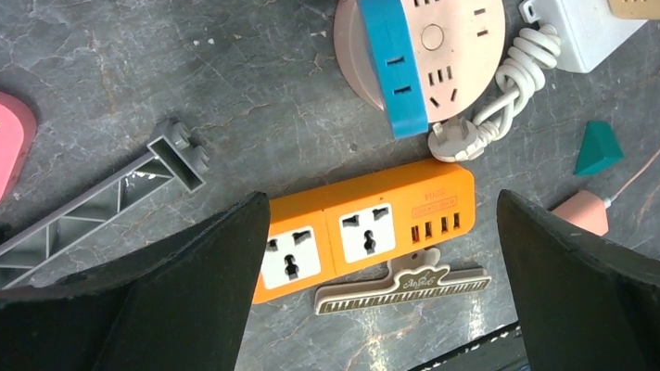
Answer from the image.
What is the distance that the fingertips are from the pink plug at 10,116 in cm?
16.8
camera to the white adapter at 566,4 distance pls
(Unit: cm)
25.5
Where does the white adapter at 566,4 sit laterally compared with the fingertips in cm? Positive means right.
11.8
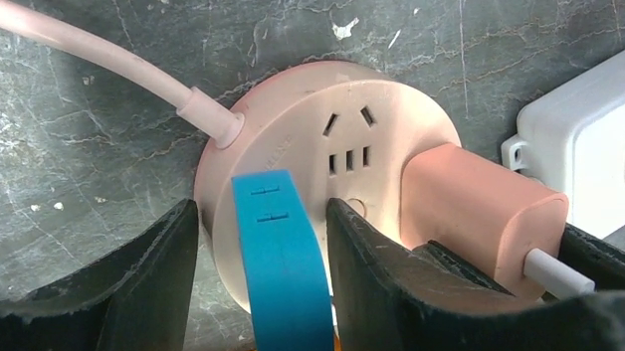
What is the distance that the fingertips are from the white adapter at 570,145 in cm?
13.6
